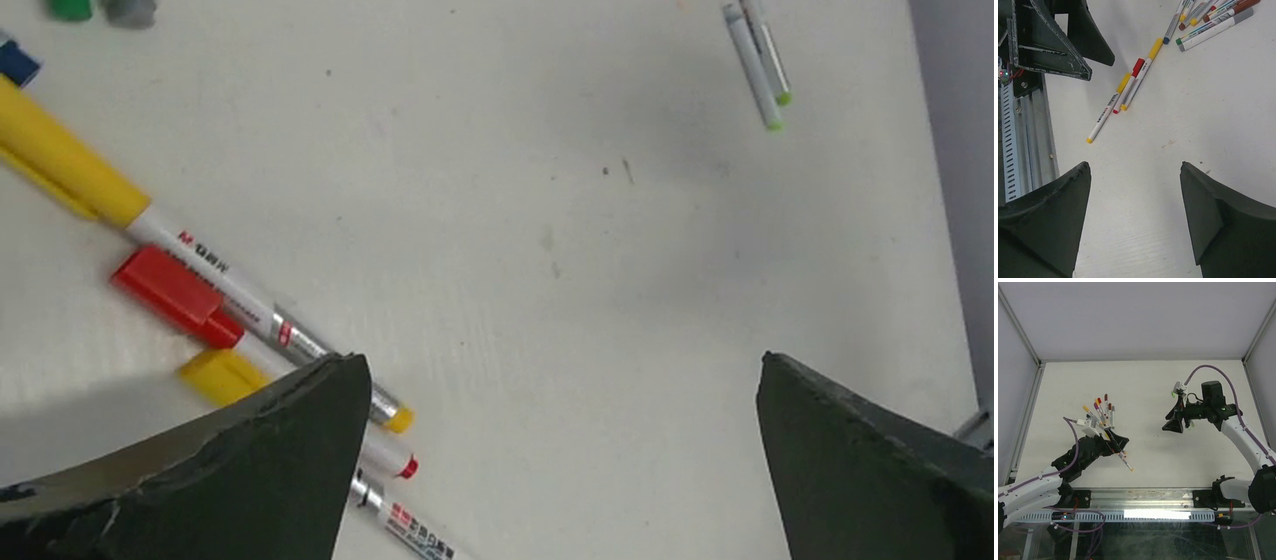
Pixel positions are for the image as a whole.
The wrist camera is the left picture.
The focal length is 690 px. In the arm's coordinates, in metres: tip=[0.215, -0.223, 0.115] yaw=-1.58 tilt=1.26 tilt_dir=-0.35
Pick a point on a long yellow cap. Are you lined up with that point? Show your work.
Long yellow cap: pixel (70, 157)
Going straight down, the gripper lands at: (342, 391)
Offset right in the image ≈ -0.082 m
Offset up in the image ≈ 0.050 m
Image right, in the arm's axes = (cos(yaw), sin(yaw)) = (cos(-1.58), sin(-1.58)) = (-0.009, -1.000)
Image up, in the arm's axes = (-sin(yaw), cos(yaw)) = (1.000, -0.009)
Move = offset right × image right + offset up × image up = -0.082 × (-0.009, -1.000) + 0.050 × (1.000, -0.009) = (0.051, 0.082) m
Target = tip + move = (0.215, -0.223) + (0.051, 0.082) = (0.266, -0.141) m
Distance to move = √(0.051² + 0.082²) = 0.097 m
Lined up (within 0.02 m)? 0.097 ≥ 0.02, so no
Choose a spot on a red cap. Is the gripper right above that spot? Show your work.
Red cap: pixel (177, 295)
Going straight down, the gripper lands at: (342, 391)
Offset right in the image ≈ -0.054 m
Offset up in the image ≈ 0.021 m
Image right, in the arm's axes = (cos(yaw), sin(yaw)) = (cos(-1.58), sin(-1.58)) = (-0.009, -1.000)
Image up, in the arm's axes = (-sin(yaw), cos(yaw)) = (1.000, -0.009)
Move = offset right × image right + offset up × image up = -0.054 × (-0.009, -1.000) + 0.021 × (1.000, -0.009) = (0.021, 0.054) m
Target = tip + move = (0.215, -0.223) + (0.021, 0.054) = (0.236, -0.169) m
Distance to move = √(0.021² + 0.054²) = 0.058 m
Lined up (within 0.02 m)? 0.058 ≥ 0.02, so no
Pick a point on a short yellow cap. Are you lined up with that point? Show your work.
Short yellow cap: pixel (223, 374)
Going straight down, the gripper lands at: (342, 391)
Offset right in the image ≈ -0.040 m
Offset up in the image ≈ 0.001 m
Image right, in the arm's axes = (cos(yaw), sin(yaw)) = (cos(-1.58), sin(-1.58)) = (-0.009, -1.000)
Image up, in the arm's axes = (-sin(yaw), cos(yaw)) = (1.000, -0.009)
Move = offset right × image right + offset up × image up = -0.040 × (-0.009, -1.000) + 0.001 × (1.000, -0.009) = (0.001, 0.040) m
Target = tip + move = (0.215, -0.223) + (0.001, 0.040) = (0.216, -0.183) m
Distance to move = √(0.001² + 0.040²) = 0.040 m
Lined up (within 0.02 m)? 0.040 ≥ 0.02, so no
